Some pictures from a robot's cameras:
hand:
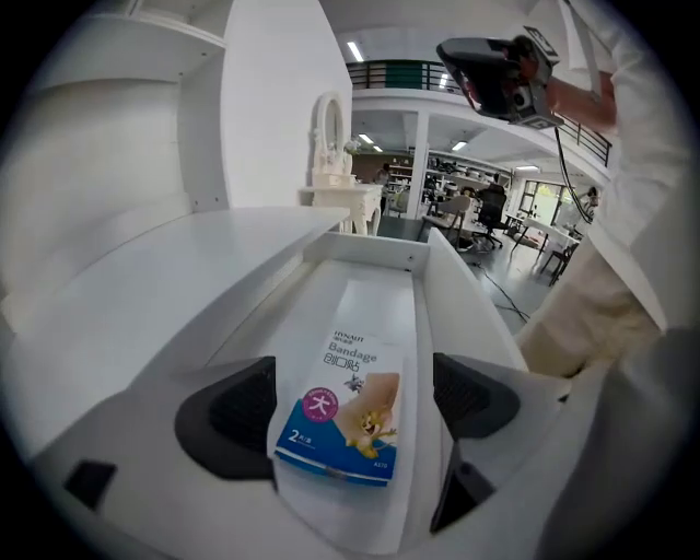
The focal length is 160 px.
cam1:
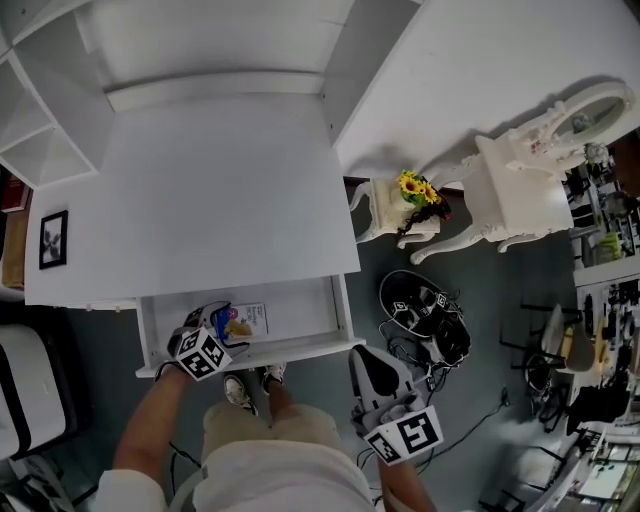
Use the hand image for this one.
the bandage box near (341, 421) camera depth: 0.109 meters
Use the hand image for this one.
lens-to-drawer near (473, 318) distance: 0.130 meters
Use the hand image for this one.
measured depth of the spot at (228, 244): 0.161 meters
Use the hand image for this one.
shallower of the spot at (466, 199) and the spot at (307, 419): the spot at (307, 419)
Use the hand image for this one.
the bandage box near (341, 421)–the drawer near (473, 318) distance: 0.145 meters
